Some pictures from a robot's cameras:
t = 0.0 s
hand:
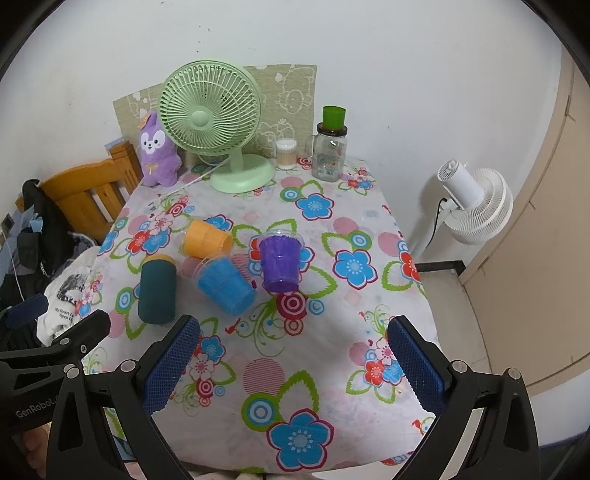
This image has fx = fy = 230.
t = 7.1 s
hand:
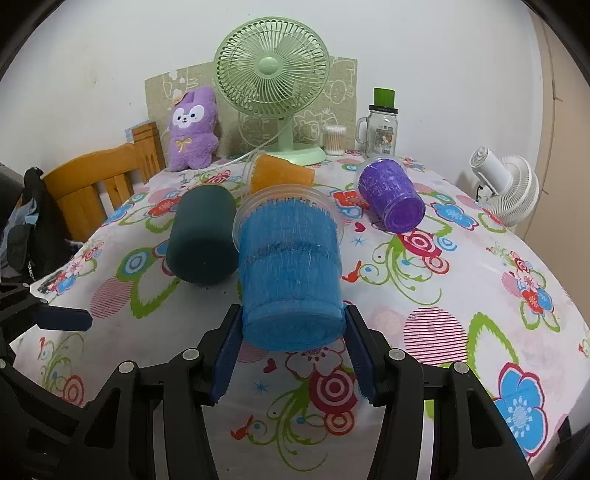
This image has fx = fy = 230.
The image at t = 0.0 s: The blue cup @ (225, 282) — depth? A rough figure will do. Roughly 0.31 m.
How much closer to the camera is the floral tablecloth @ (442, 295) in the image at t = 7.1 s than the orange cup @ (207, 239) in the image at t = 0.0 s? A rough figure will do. 0.20 m.
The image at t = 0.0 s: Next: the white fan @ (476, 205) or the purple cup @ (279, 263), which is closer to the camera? The purple cup.
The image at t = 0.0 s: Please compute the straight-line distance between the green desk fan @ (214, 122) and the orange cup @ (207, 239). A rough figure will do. Roughly 0.22 m.
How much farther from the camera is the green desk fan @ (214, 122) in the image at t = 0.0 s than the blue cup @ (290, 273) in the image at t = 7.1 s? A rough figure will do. 0.24 m.
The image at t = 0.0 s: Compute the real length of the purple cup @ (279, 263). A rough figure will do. Roughly 0.09 m.
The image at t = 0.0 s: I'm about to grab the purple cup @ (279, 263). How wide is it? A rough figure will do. Roughly 0.06 m.
